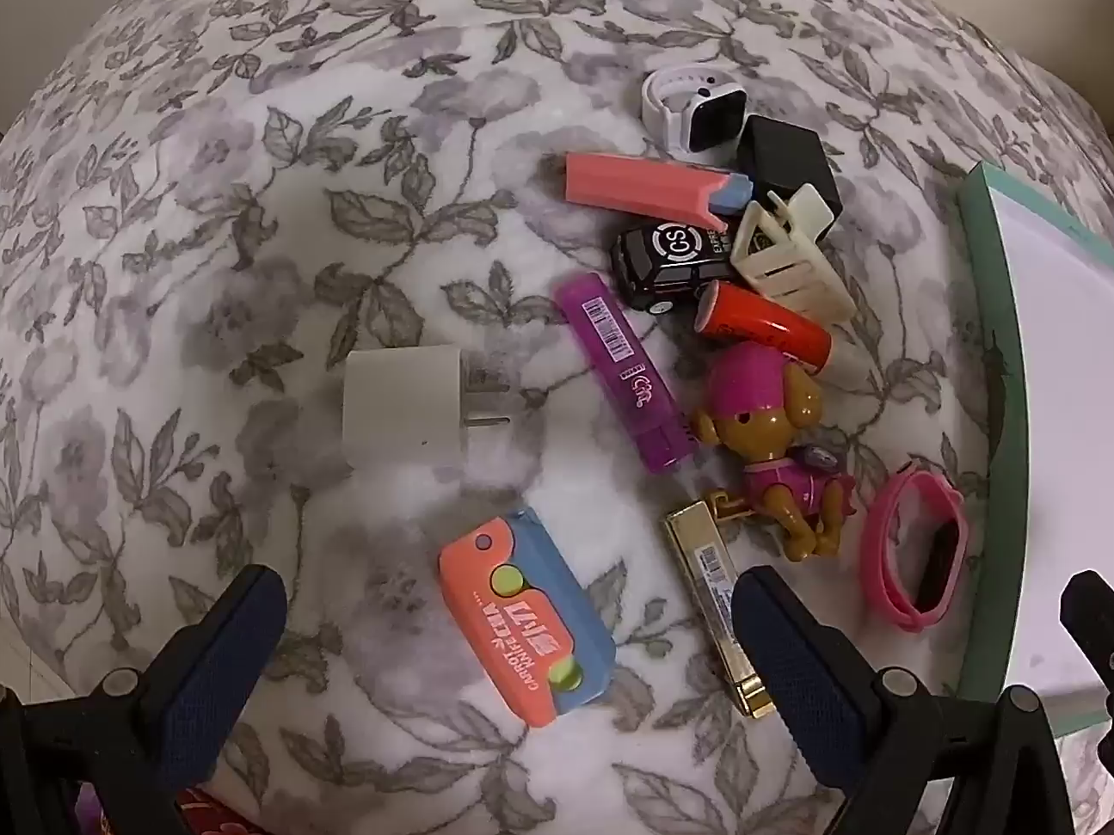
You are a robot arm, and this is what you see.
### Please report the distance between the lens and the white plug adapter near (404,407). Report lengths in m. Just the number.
0.176

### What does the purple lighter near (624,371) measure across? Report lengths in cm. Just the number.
2.0

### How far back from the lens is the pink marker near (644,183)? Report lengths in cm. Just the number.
17.2

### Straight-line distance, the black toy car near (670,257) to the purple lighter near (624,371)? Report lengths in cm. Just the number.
4.6

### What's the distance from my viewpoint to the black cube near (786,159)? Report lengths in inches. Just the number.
7.3

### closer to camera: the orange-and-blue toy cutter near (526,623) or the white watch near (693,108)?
orange-and-blue toy cutter

